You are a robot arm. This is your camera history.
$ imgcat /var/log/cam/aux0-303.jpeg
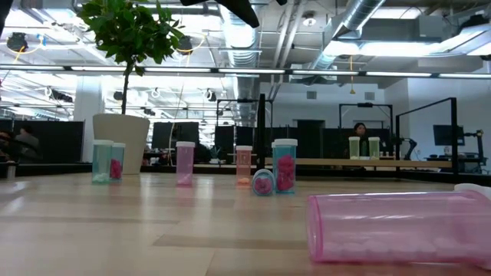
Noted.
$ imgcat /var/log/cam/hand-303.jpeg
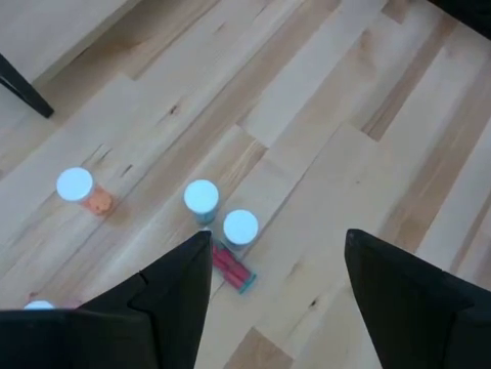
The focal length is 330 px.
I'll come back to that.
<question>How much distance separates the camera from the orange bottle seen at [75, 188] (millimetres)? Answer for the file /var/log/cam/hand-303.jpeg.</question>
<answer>Around 250 mm.</answer>
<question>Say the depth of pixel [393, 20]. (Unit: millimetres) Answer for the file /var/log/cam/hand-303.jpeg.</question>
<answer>408 mm or so.</answer>
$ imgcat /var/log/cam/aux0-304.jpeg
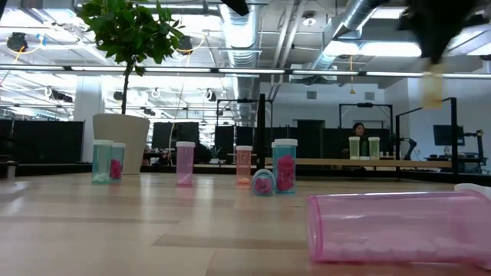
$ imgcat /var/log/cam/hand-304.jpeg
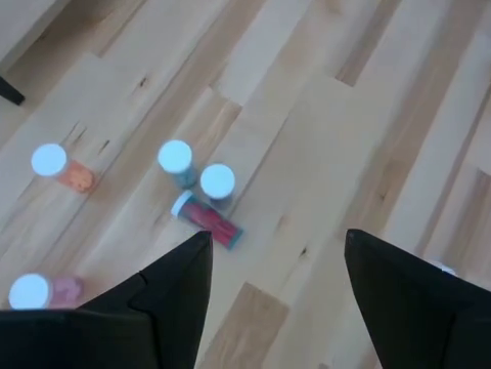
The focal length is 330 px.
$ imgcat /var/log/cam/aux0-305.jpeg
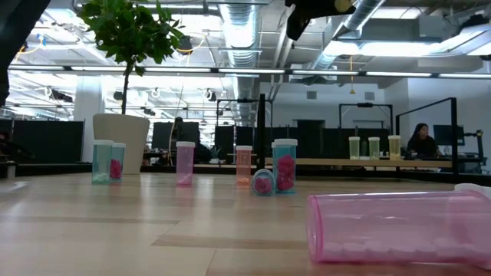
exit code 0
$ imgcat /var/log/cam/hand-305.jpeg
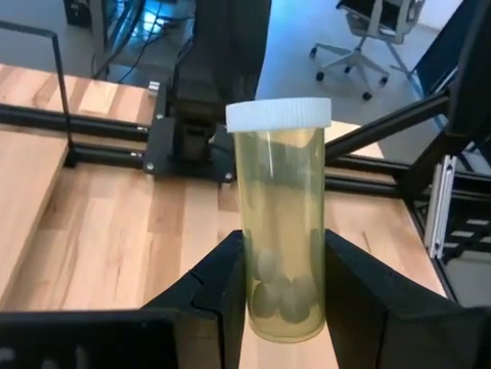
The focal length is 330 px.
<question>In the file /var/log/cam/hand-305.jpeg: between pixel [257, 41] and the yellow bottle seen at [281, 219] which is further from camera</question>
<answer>It would be pixel [257, 41].</answer>
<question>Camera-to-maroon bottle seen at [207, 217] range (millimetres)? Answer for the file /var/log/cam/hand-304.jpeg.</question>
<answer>I'd estimate 295 mm.</answer>
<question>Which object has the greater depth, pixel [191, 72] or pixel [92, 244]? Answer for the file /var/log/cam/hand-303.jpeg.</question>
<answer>That's pixel [191, 72].</answer>
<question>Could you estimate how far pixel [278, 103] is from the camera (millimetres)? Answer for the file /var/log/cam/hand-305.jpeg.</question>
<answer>I'd say 78 mm.</answer>
